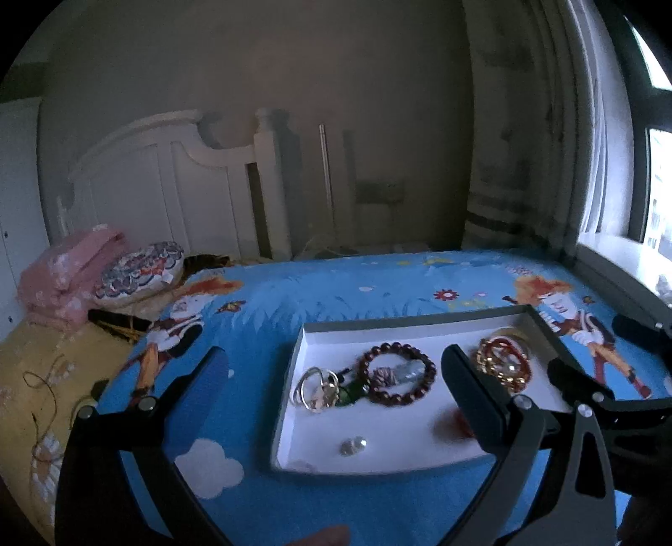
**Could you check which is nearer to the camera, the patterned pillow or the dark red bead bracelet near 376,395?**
dark red bead bracelet

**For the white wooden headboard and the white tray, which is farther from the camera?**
white wooden headboard

